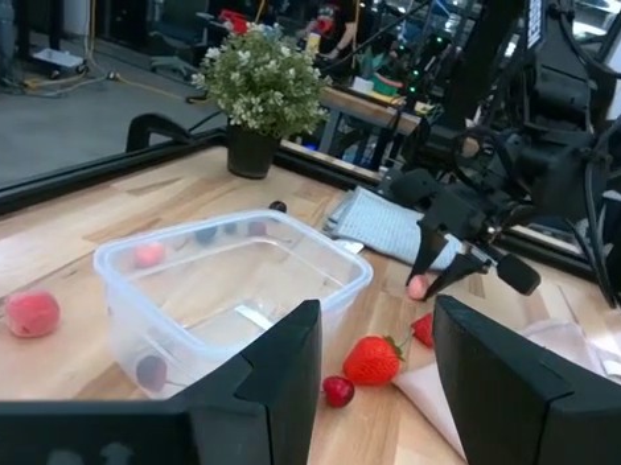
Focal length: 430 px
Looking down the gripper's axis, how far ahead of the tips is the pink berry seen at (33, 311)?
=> 14.9 cm
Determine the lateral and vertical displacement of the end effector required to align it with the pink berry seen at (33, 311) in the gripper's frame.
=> left by 21.0 cm; down by 8.3 cm
